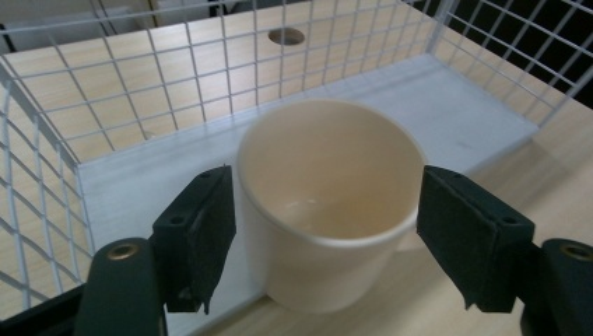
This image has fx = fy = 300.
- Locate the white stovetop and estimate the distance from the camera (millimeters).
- white stovetop not visible
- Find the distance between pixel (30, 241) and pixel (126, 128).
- roughly 174 mm
